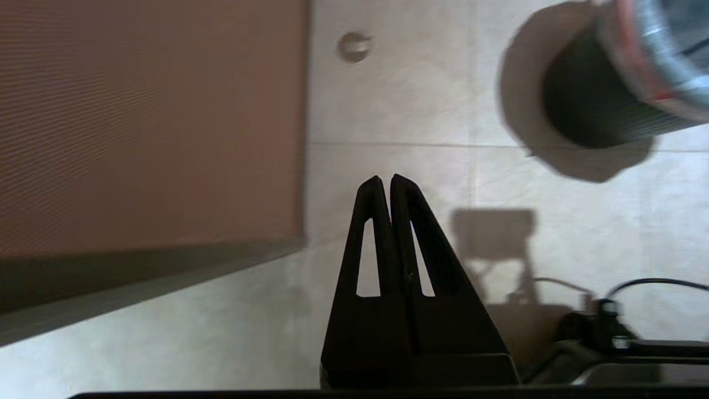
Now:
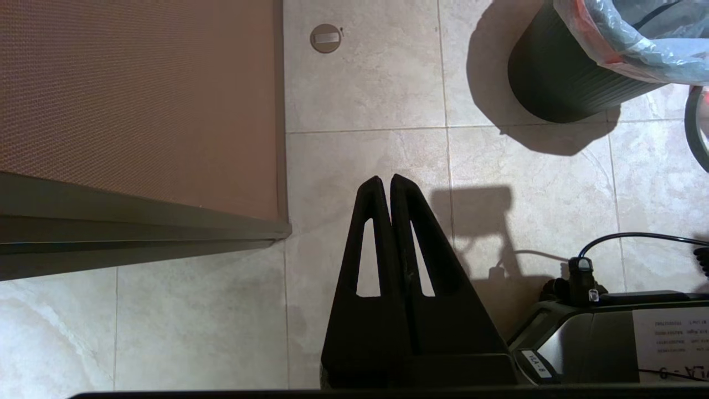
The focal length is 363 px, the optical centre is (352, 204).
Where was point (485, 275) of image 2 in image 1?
[502, 300]
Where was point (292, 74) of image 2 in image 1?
[317, 83]
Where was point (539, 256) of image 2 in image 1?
[559, 285]
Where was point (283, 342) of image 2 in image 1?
[292, 354]
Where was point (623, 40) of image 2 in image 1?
[674, 78]
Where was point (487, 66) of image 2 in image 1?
[518, 84]
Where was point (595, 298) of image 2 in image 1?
[622, 345]
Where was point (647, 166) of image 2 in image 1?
[682, 199]
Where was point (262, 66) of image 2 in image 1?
[288, 77]
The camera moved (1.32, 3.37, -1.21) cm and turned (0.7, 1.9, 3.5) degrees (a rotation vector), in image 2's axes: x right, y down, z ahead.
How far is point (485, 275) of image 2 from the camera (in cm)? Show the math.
Same point in image 1: (502, 300)
Lens distortion: small
Corrected for the turn = (502, 300) rotated by (-0.7, -1.9, -3.5) degrees = (494, 295)
Shift in y = 295 - 275 = 20 px
Pixels from centre = 295 - 204 = 91 px
Depth = (focal length · move down - pixels from centre · move ahead) / shift = (363 · 3.37 - 91 · (-1.21)) / 20 = (1223.31 - (-110.11)) / 20 = 1333.42 / 20 = 66.7 cm
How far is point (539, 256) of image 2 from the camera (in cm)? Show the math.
Same point in image 1: (559, 285)
Lens distortion: small
Corrected for the turn = (559, 285) rotated by (-0.7, -1.9, -3.5) degrees = (548, 276)
Shift in y = 276 - 256 = 20 px
Pixels from centre = 276 - 204 = 72 px
Depth = (focal length · move down - pixels from centre · move ahead) / shift = (363 · 3.37 - 72 · (-1.21)) / 20 = (1223.31 - (-87.12)) / 20 = 1310.43 / 20 = 65.5 cm
